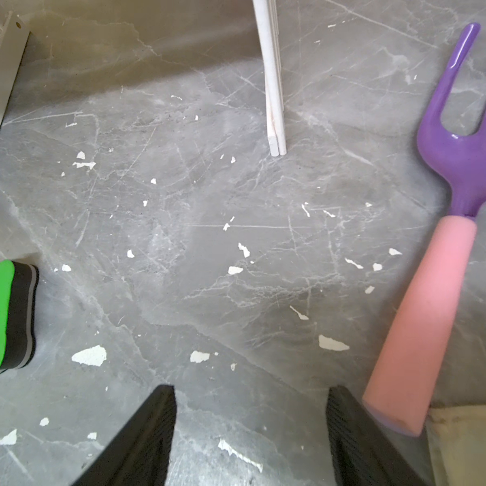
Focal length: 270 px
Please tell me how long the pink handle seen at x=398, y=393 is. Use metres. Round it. 0.10 m
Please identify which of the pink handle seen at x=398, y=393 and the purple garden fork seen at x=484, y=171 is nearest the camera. The pink handle
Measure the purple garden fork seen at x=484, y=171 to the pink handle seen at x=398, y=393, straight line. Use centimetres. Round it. 12 cm
